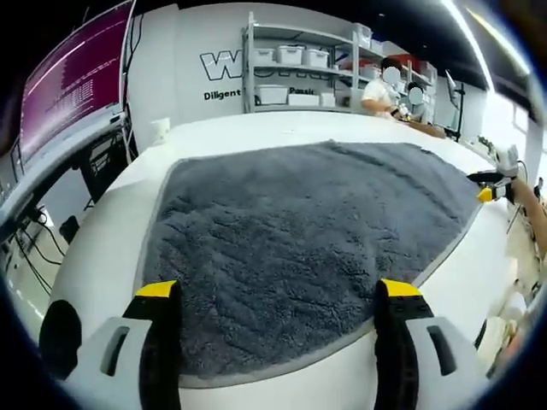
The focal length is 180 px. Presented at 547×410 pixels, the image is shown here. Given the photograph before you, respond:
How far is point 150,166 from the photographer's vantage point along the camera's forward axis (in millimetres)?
332

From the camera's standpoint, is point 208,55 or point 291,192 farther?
point 208,55

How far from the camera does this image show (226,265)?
0.429 ft

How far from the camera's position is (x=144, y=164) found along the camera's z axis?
1.162 ft

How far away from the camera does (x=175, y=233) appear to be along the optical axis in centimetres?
15.5

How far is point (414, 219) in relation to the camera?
16.8cm

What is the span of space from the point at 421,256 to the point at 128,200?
0.392 metres

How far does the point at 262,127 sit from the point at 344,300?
1.898 ft

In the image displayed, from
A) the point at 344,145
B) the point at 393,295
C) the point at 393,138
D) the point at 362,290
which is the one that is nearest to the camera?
the point at 393,295

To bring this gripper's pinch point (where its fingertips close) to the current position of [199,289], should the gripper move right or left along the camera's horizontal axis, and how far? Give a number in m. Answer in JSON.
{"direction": "left", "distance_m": 0.053}

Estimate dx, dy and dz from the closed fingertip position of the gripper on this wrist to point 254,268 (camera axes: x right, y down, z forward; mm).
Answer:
(-15, -3, 5)

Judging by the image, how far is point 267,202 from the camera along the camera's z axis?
0.198 meters

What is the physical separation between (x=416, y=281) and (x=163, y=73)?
282.5cm

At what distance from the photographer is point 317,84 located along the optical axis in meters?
2.471

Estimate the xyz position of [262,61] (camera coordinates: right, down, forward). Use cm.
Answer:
(-17.8, -175.1, 171.1)

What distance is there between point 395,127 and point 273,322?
1134 mm

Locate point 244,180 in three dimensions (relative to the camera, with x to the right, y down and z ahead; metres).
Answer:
(-0.042, -0.031, 0.233)

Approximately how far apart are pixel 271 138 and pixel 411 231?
38.6 cm

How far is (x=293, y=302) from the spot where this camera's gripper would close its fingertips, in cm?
2.6

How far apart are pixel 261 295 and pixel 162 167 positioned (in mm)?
338

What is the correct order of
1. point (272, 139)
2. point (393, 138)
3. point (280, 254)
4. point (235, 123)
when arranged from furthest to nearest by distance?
1. point (235, 123)
2. point (393, 138)
3. point (272, 139)
4. point (280, 254)

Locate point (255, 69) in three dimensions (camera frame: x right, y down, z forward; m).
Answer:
(-0.321, -1.949, 2.072)

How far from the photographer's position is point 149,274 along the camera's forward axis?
0.116m

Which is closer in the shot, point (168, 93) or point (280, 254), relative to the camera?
point (280, 254)

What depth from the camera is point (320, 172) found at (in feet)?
0.846

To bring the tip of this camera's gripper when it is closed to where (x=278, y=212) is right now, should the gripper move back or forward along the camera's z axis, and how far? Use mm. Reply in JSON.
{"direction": "forward", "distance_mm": 59}

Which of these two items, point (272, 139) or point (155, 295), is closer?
point (155, 295)
